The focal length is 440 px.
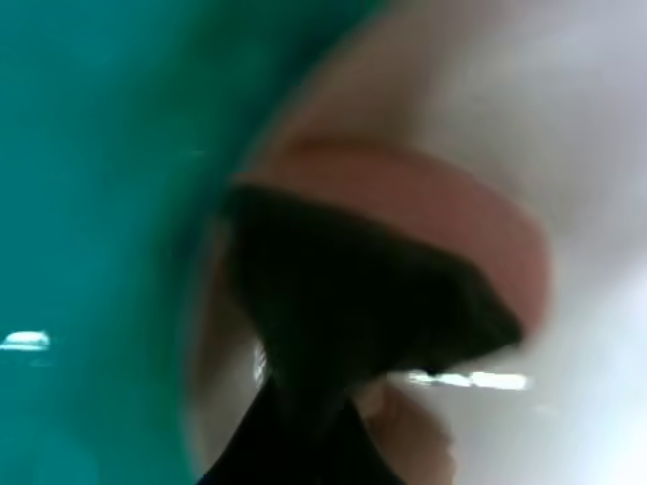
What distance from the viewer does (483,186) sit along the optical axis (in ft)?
0.32

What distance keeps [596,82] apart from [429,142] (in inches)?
1.30

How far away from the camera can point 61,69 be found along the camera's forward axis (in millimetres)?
91

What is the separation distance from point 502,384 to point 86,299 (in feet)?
0.37

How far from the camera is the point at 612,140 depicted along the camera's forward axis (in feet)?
0.30

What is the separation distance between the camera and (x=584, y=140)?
92 mm

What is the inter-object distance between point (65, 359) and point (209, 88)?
8.9 centimetres

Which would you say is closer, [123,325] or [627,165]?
[627,165]

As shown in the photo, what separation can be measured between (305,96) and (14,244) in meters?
0.08

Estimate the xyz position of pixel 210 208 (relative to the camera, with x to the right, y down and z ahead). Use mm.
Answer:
(-27, -8, 103)

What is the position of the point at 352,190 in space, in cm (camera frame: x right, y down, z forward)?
(0.6, -1.2, 9.9)

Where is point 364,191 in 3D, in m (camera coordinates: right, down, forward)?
(0.009, -0.011, 0.099)

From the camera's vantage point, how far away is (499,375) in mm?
113

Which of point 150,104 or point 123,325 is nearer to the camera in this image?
point 150,104

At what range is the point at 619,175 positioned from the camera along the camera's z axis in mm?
92

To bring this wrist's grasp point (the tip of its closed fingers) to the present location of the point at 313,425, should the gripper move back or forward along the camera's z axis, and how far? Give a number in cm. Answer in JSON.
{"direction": "back", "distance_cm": 2.5}

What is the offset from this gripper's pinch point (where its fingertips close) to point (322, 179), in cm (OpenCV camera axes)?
(0.5, -4.8, 0.3)

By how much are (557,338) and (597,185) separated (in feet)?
0.12

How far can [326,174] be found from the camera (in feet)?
0.32

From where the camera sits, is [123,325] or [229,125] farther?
[123,325]

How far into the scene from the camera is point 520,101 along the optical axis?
0.09 m

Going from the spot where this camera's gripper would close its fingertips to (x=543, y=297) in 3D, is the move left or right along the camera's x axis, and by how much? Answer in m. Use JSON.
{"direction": "right", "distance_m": 0.057}

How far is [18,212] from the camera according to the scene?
105 mm

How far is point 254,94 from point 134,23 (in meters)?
0.03

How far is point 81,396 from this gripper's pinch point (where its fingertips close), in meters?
0.07
